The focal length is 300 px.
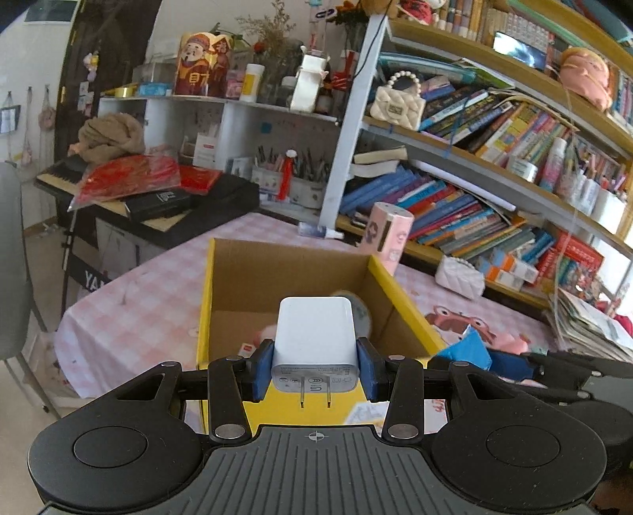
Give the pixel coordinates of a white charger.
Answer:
[314, 337]

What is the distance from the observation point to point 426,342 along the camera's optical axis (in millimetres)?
297

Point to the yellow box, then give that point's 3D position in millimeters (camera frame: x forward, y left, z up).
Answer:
(264, 277), at (406, 76, -6)

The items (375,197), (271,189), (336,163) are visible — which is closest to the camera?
(336,163)

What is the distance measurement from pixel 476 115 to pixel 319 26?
0.564 m

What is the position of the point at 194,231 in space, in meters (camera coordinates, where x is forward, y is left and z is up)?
(0.617, 0.277, 0.093)

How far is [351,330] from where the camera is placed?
14.2 centimetres

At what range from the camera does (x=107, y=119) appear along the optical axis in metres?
0.806

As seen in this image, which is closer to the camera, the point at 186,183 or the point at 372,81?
the point at 372,81

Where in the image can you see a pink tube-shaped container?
(390, 236)

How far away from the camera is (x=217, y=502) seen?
0.038 m

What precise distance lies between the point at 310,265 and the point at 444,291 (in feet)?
1.302

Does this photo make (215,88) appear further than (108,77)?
No

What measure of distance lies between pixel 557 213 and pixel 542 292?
27.4 cm

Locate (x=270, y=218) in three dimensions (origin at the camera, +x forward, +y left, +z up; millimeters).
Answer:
(790, 130, 150)

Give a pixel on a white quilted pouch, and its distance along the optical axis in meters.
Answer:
(461,275), 0.639 meters

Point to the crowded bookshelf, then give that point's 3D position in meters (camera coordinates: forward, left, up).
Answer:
(494,187), at (0.712, -0.504, 0.246)

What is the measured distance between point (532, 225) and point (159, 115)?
1.362 meters

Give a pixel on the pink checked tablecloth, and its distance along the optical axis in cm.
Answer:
(131,309), 36.3 cm

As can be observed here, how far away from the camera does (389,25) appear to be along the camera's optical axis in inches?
21.52

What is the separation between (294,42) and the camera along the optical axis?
0.703m

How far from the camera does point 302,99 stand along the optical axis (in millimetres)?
602

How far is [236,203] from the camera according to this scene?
0.745 m
